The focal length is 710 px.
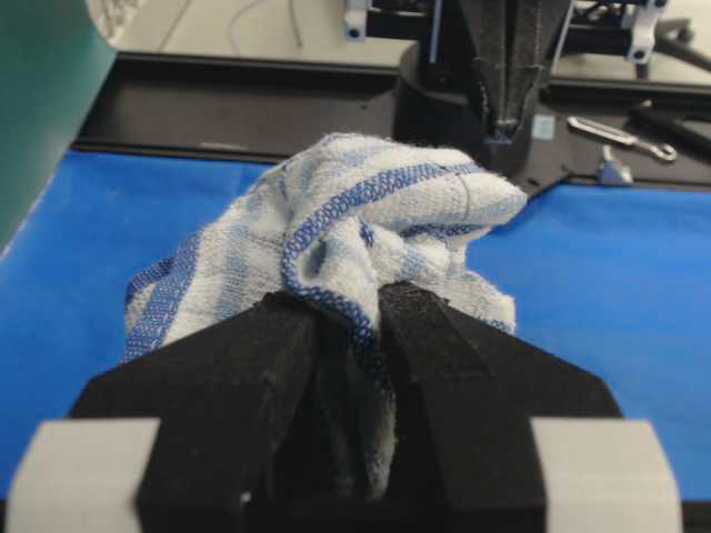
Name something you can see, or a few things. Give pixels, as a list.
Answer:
- towel [378,217]

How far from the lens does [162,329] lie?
0.434ft

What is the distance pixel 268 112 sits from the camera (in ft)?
2.449

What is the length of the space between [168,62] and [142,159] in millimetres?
172

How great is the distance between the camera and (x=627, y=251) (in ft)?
1.897

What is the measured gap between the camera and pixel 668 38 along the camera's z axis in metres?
2.139

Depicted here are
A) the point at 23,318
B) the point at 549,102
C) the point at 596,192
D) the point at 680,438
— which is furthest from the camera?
the point at 549,102

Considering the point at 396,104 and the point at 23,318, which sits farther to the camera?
the point at 396,104

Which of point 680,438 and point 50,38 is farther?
point 50,38

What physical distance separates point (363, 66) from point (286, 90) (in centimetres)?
9.1

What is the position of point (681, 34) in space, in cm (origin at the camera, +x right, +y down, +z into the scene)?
(105.3, -70.7, 218.8)

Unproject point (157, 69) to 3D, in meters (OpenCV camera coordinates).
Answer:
(-0.212, -0.219, 0.803)

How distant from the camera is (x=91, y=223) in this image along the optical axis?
0.611m

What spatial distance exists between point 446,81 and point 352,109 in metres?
0.172

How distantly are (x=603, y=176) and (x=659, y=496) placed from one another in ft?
1.942

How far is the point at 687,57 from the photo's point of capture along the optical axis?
6.724 ft

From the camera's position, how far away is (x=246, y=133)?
28.18 inches

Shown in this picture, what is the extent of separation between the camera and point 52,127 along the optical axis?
679 mm
